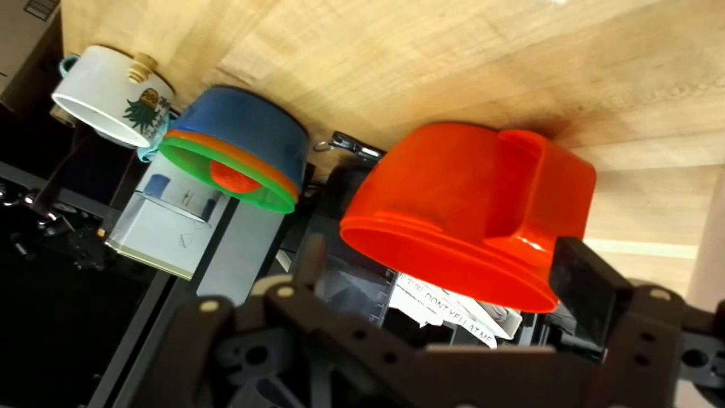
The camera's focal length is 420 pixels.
* **measured depth of the red cup seen at column 442, row 181:** 22 centimetres
* **d(the red cup seen at column 442, row 181, the spot at pixel column 644, row 49):** 10 centimetres
* **foreground pick, the spot at pixel column 241, row 335 vs the spot at pixel column 634, row 111:** the spot at pixel column 241, row 335
* **Distance (the spot at pixel column 241, row 335, the spot at pixel column 441, row 384):** 6 centimetres
* **which nearer the spot at pixel column 441, row 384 vs the spot at pixel column 642, row 33:** the spot at pixel column 441, row 384
* **estimated depth of the spot at pixel column 644, row 49:** 15 centimetres
